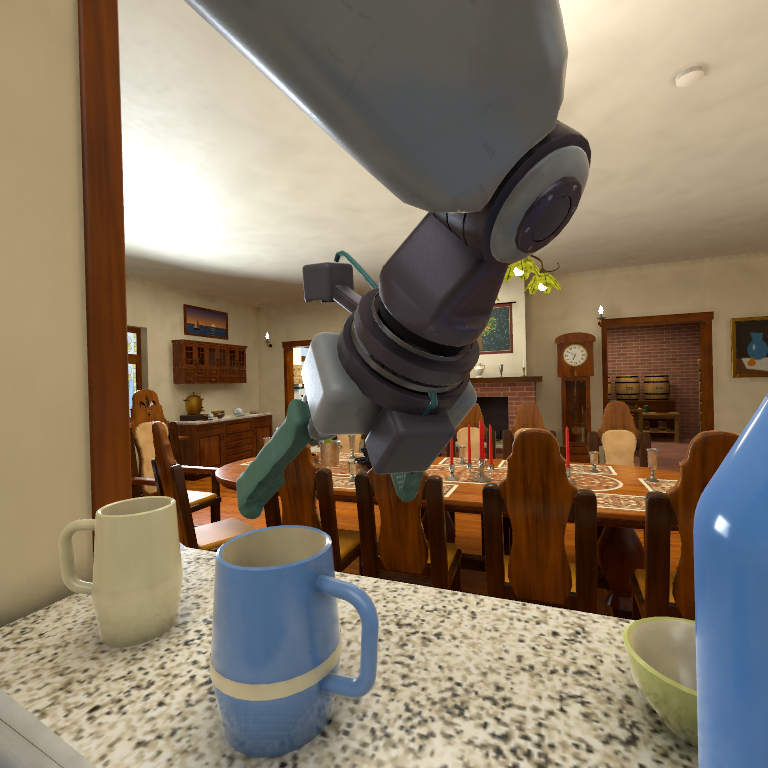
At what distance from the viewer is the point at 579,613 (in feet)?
1.47

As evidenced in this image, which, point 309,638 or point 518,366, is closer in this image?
point 309,638

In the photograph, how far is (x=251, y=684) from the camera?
10.91 inches

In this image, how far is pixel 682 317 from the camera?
571.8cm

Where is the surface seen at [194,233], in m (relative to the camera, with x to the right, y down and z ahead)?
(-1.965, -1.561, 4.267)

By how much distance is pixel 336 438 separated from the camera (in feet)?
13.24

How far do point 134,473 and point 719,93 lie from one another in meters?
4.71

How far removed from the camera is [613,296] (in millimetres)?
6045

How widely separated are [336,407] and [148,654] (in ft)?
1.26

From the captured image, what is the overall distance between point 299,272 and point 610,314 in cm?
457.8

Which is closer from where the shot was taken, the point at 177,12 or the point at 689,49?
the point at 177,12

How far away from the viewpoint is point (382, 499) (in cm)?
197.8

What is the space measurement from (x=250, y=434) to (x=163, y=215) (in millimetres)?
4280

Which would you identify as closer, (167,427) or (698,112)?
(698,112)

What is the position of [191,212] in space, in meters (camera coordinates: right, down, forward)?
(-1.756, -1.564, 3.752)

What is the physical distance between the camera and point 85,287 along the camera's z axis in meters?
0.56

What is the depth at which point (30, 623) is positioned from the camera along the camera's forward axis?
455 millimetres

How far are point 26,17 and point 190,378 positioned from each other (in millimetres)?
6539

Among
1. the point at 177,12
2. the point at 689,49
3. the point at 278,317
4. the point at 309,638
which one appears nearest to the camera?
the point at 309,638

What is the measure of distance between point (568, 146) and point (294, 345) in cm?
813.8

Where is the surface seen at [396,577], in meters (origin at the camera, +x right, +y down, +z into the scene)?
(0.062, 0.959, 2.038)

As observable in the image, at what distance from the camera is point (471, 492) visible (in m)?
2.30

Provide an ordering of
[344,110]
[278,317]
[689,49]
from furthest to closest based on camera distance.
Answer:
1. [278,317]
2. [689,49]
3. [344,110]
